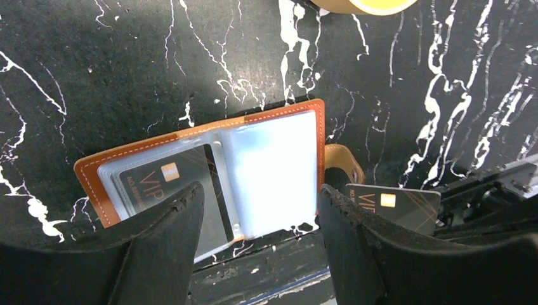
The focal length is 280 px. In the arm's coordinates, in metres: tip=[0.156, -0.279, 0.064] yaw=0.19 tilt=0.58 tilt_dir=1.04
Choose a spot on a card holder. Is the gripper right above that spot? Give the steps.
Card holder: at (256, 152)
Going straight down, the gripper lands at: (237, 159)
Error right in the image ≈ 0.013 m
Error up in the image ≈ 0.003 m
Image right, in the arm's axes = (cos(yaw), sin(yaw)) = (cos(0.19), sin(0.19)) = (0.982, 0.189)
Image up, in the arm's axes = (-sin(yaw), cos(yaw)) = (-0.189, 0.982)
Move = error right · image right + error up · image up = 0.013 · (0.982, 0.189) + 0.003 · (-0.189, 0.982) = (0.012, 0.005) m
Target = tip + move = (0.156, -0.279) + (0.012, 0.005) = (0.168, -0.274) m
Distance to move = √(0.012² + 0.005²) = 0.013 m
Lined up (within 0.02 m)? 0.013 < 0.02, so yes
